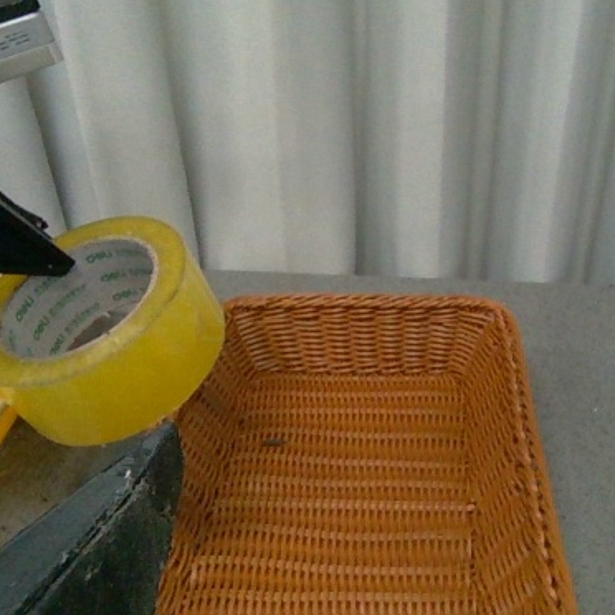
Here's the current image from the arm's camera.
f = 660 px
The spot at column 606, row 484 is 0.0 centimeters above the table.
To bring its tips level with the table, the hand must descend 27.6 centimeters.
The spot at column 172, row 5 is 27.5 centimeters above the table.
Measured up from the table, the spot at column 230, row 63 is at 22.6 centimeters.
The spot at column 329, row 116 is 17.7 centimeters above the table.
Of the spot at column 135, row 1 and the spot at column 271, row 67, the spot at column 271, row 67 is lower.
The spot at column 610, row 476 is 0.0 centimeters above the table.
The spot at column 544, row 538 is 6.4 centimeters above the table.
